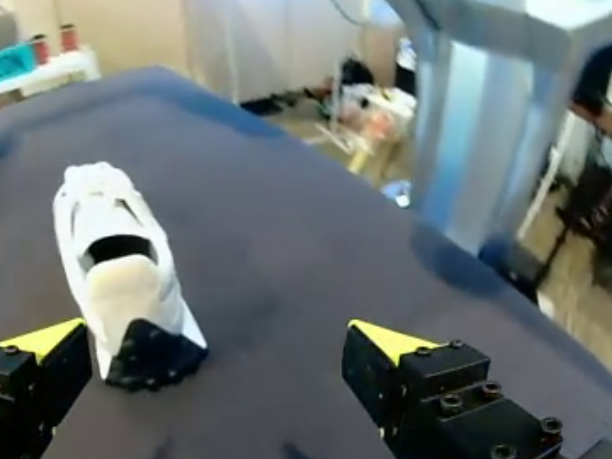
From this vantage point, how far off is the point at <373, 289>, in centimeters? 37.0
Can you tell how far the point at <226, 194> is from the camera, in centimeters? 47.9
Could you check if the point at <101, 45> is closer to the camera than 410 centimetres? Write 1 for yes and 0 for no. 1
